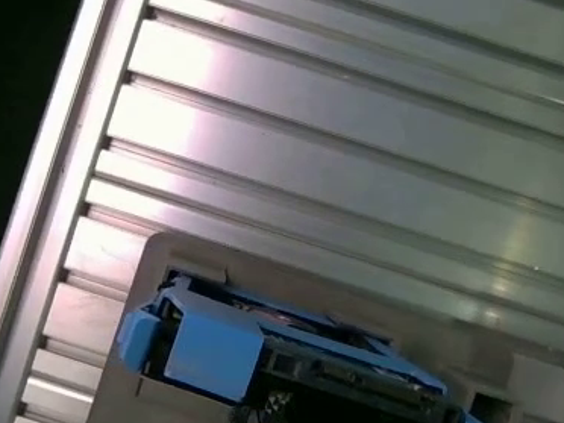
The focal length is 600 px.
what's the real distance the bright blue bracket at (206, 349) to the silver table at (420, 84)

They're about 9.1 in apart.

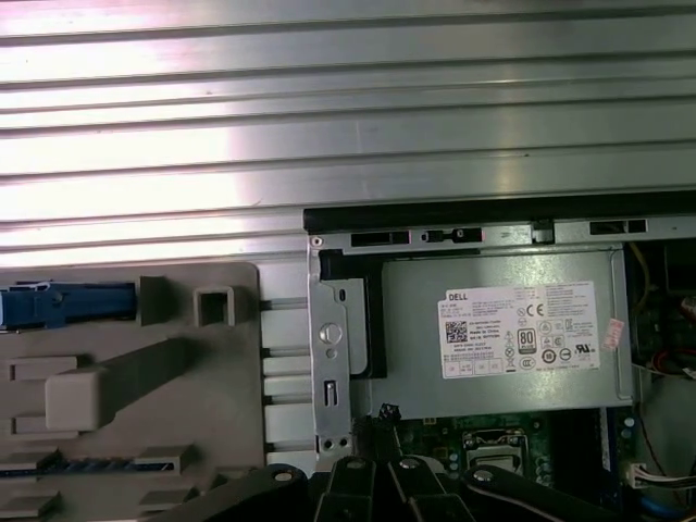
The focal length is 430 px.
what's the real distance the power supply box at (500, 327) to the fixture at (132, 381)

They're about 8.6 in apart.

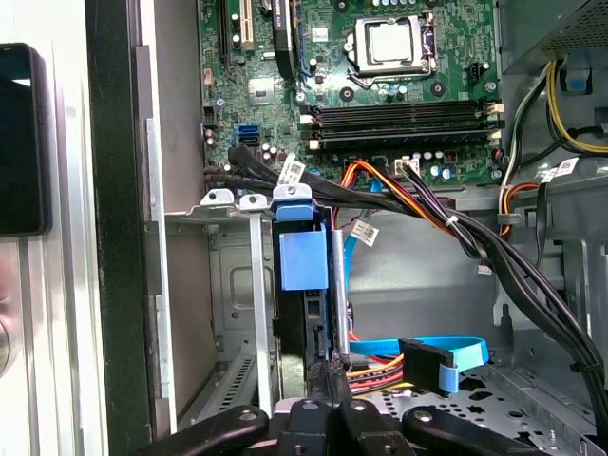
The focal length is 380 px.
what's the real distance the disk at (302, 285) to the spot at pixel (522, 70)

They're about 11.0 in apart.

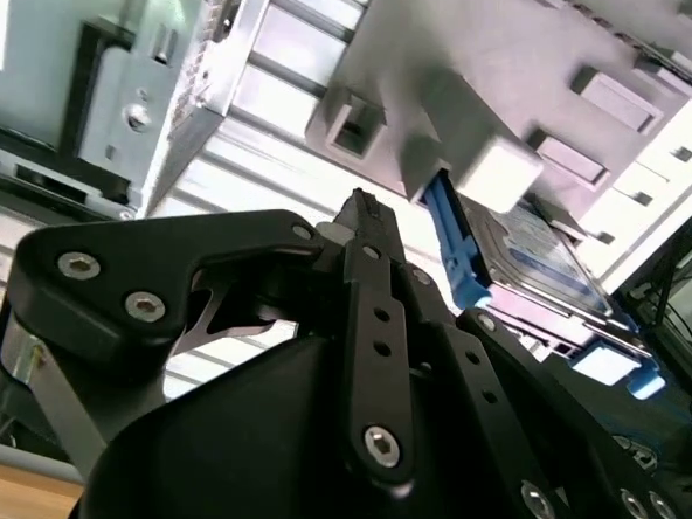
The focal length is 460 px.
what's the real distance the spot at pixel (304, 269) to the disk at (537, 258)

They're about 7.2 in apart.

